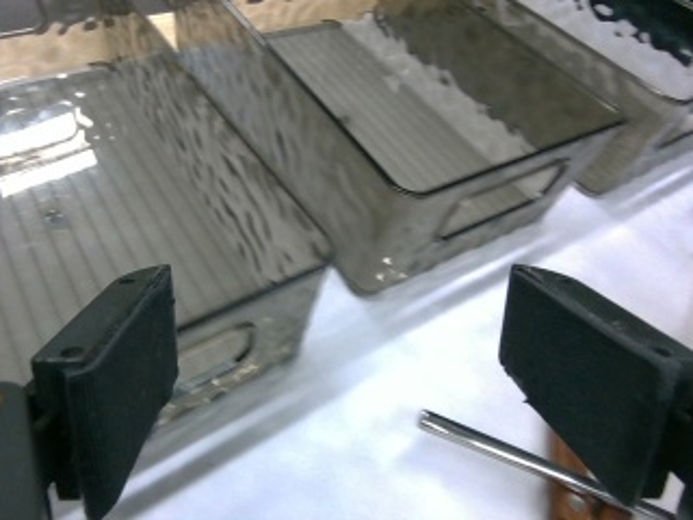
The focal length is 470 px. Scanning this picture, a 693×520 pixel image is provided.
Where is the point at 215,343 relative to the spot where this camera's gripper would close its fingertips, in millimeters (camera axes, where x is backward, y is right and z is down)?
(-37, -42, 20)

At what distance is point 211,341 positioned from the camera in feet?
0.476

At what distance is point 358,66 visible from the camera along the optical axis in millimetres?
379

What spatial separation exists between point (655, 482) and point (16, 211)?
27.3cm

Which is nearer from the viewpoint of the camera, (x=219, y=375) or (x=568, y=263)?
(x=219, y=375)

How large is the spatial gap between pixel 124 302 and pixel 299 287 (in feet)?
0.266

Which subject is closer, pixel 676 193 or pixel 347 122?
pixel 347 122

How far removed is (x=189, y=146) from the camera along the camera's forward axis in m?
0.241

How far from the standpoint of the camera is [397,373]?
22.3 centimetres

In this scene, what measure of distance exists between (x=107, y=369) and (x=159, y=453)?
13.4cm

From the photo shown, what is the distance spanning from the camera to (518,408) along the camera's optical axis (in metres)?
0.226

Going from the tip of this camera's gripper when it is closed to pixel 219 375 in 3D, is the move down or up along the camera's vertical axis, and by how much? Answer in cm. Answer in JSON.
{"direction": "down", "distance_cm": 3.6}

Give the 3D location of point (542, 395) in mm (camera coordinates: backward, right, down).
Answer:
(-92, 37, 26)

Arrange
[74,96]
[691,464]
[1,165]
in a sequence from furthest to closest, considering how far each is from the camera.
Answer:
[74,96] → [1,165] → [691,464]

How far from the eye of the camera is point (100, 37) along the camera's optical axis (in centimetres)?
29.9

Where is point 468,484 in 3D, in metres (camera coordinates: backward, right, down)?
(-0.199, 0.050, 0.093)

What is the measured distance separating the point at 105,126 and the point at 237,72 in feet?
0.295

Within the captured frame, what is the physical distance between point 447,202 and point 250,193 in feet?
0.274

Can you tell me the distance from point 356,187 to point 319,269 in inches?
2.52

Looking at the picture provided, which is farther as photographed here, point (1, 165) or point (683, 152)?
point (683, 152)

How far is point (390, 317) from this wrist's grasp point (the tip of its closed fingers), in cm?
13.1

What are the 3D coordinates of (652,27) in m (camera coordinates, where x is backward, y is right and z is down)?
(-0.403, 0.247, -0.189)

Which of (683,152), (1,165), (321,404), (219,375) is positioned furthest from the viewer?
(683,152)

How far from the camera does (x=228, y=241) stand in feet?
0.801

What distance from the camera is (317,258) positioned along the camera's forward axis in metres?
0.173

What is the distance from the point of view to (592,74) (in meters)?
0.303

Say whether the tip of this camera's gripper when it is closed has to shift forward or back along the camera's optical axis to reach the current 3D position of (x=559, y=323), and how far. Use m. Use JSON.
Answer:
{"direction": "back", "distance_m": 0.027}
